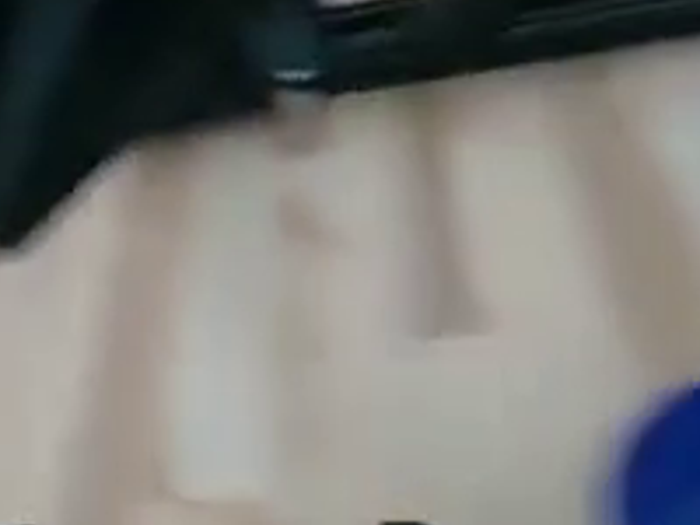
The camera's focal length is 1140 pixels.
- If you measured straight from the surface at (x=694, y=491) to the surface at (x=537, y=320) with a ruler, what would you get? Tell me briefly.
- Roughly 0.121 m.
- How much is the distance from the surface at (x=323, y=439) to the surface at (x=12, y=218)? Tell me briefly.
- Somewhere around 0.251 m.
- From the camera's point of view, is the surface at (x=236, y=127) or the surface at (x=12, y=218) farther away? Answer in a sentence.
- The surface at (x=236, y=127) is more distant.
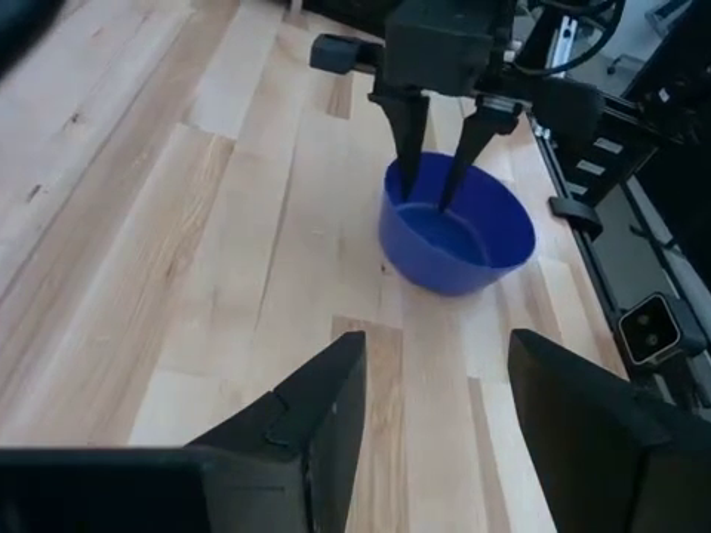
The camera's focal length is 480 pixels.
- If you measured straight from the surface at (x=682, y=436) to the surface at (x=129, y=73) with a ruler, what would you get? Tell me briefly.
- Roughly 0.448 m.
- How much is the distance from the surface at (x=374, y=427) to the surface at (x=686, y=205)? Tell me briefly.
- Somewhere around 2.843 m.
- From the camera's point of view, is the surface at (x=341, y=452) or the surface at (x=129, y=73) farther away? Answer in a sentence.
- The surface at (x=129, y=73) is more distant.
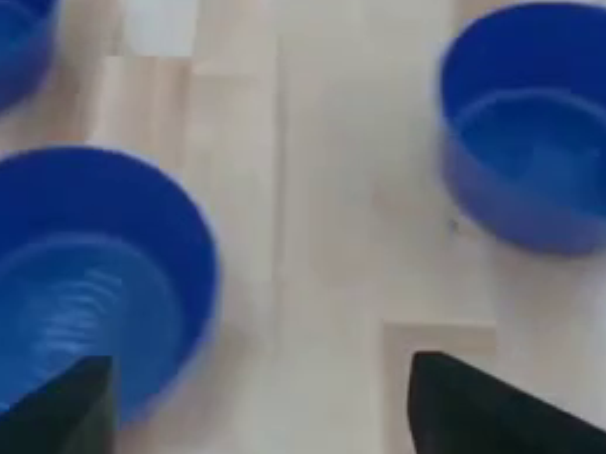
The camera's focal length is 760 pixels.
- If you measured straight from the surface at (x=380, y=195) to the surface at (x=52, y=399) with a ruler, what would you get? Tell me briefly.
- Roughly 0.281 m.
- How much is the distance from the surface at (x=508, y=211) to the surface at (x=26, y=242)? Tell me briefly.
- Somewhere around 0.200 m.
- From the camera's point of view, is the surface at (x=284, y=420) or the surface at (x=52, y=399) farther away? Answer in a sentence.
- The surface at (x=284, y=420) is more distant.
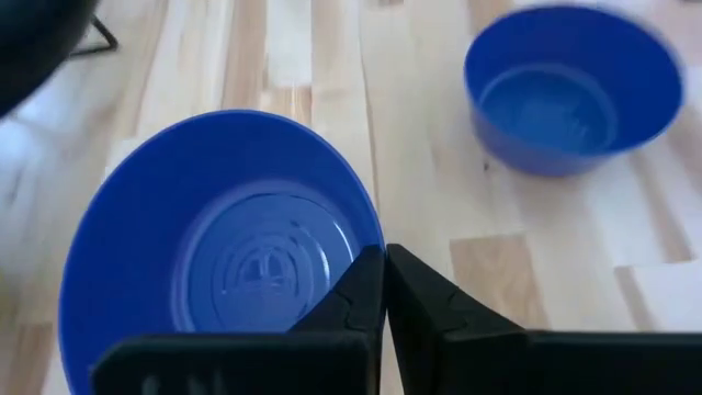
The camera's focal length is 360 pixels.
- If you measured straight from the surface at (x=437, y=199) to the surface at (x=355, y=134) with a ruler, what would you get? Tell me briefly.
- Roughly 0.081 m.
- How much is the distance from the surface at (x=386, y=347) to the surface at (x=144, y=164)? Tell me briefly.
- Somewhere around 0.156 m.
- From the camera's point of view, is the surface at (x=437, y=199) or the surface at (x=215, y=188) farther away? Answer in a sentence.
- The surface at (x=437, y=199) is more distant.
